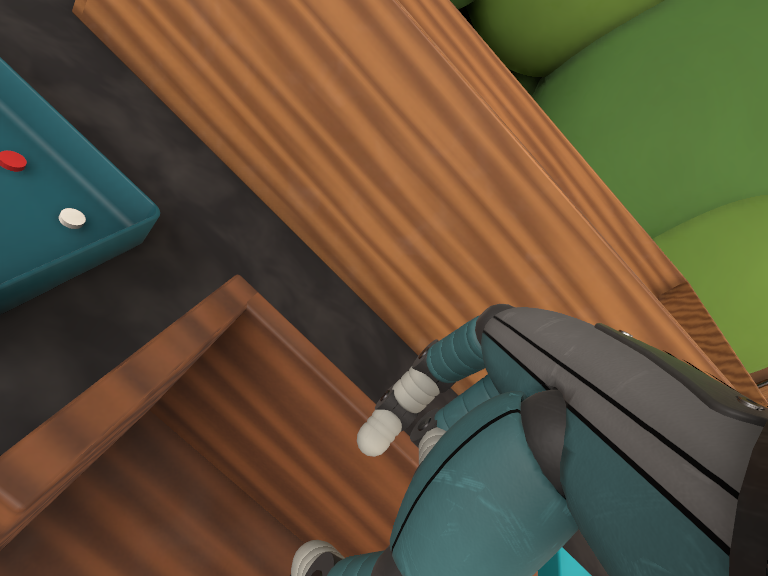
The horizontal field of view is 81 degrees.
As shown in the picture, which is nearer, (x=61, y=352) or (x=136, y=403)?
(x=136, y=403)

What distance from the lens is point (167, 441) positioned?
260 mm

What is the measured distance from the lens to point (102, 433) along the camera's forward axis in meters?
0.14

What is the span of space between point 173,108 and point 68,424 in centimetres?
39.3

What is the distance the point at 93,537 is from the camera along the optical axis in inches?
8.38

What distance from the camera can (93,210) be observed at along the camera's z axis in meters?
0.31

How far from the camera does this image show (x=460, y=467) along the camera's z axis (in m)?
0.07

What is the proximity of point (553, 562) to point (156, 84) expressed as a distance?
0.53m

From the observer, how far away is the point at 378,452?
0.15m

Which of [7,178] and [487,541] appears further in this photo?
[7,178]

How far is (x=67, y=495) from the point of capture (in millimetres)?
215

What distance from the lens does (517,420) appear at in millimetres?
74

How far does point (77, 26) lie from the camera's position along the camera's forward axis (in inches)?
16.52

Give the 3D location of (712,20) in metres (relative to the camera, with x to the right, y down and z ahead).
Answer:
(0.739, -0.602, 1.013)

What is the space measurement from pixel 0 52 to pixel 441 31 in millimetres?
637

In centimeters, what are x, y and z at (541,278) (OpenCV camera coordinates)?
(14.5, -0.9, 41.4)

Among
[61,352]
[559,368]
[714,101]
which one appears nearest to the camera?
[559,368]

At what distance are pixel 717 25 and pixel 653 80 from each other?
0.17 meters

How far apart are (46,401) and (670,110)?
124.5 centimetres

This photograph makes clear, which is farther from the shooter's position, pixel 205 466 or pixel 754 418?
pixel 205 466

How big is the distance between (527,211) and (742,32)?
3.438ft

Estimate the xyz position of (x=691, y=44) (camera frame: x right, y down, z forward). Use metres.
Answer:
(0.697, -0.552, 1.021)

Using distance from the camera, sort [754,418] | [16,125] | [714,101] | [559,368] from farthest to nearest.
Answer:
[714,101], [16,125], [559,368], [754,418]
